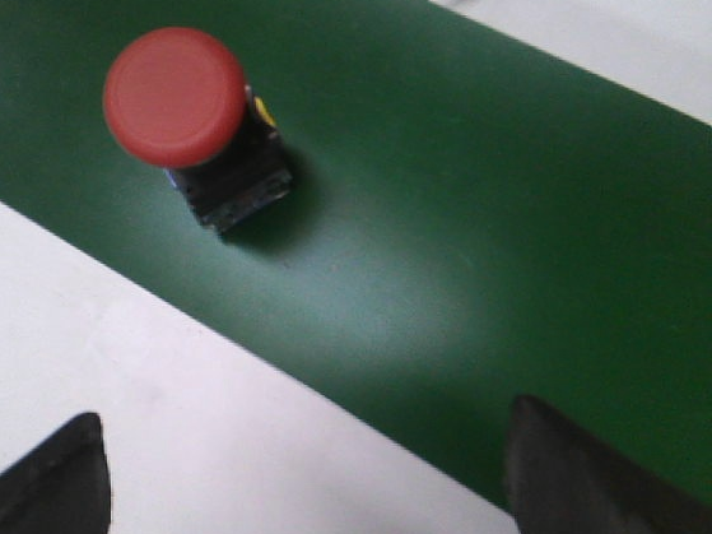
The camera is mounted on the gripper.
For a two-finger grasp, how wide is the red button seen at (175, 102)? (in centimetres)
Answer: Around 3.5 cm, I'd say.
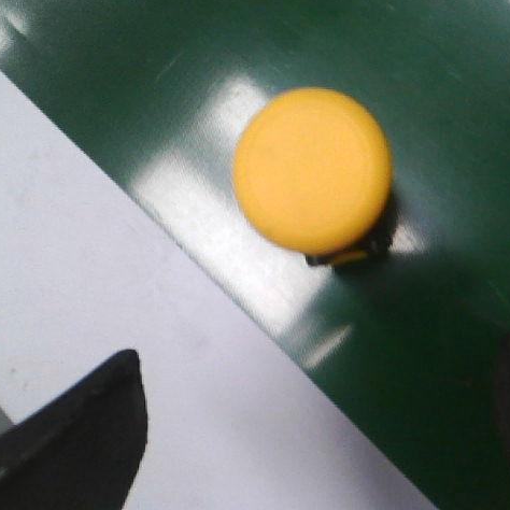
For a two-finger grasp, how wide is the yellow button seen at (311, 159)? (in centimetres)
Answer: Around 2.8 cm, I'd say.
